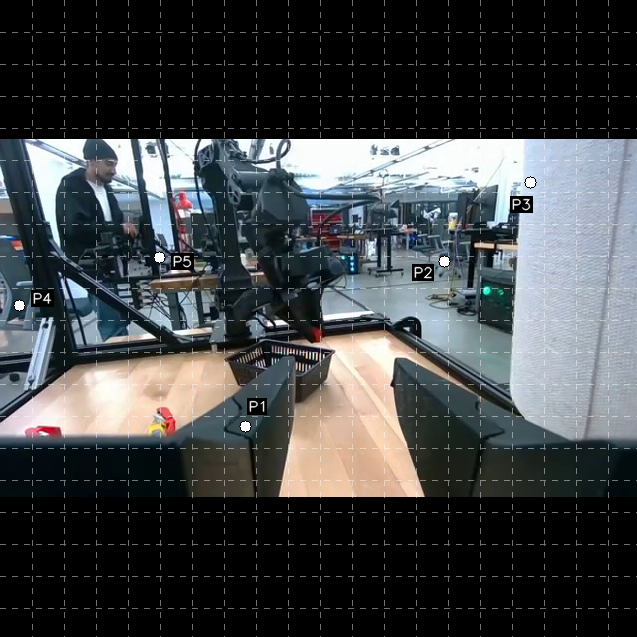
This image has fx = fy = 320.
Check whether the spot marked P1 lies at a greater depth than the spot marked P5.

no

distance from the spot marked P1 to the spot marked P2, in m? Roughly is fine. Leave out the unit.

5.7

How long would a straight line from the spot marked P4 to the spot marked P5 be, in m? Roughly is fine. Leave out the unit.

1.2

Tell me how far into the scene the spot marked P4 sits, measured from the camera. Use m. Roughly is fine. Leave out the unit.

2.4

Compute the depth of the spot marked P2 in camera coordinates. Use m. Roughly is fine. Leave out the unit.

5.2

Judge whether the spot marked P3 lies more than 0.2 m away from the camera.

no

